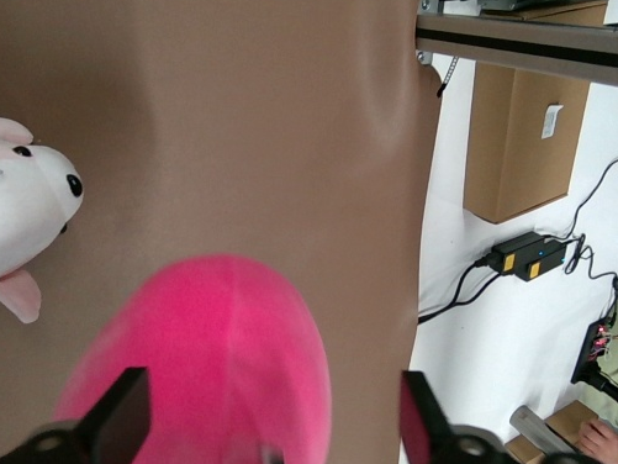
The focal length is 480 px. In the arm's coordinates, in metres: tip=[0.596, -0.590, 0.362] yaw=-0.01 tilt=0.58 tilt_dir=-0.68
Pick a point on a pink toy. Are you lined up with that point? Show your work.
Pink toy: pixel (223, 335)
Where the gripper would land: (242, 350)
Offset right in the picture ≈ -0.005 m
Offset up in the picture ≈ 0.004 m
Picture right, in the arm's axes = (cos(yaw), sin(yaw)) = (cos(-0.01), sin(-0.01)) = (1.000, -0.010)
Picture up, in the arm's axes = (-sin(yaw), cos(yaw)) = (0.010, 1.000)
Move = offset right * picture right + offset up * picture up = -0.005 * (1.000, -0.010) + 0.004 * (0.010, 1.000) = (-0.005, 0.004) m
Target = tip + move = (0.596, -0.590) + (-0.005, 0.004) = (0.591, -0.586) m
Length of the move = sqrt((-0.005)^2 + 0.004^2) = 0.006 m
Lined up (within 0.02 m)? 0.006 < 0.02, so yes
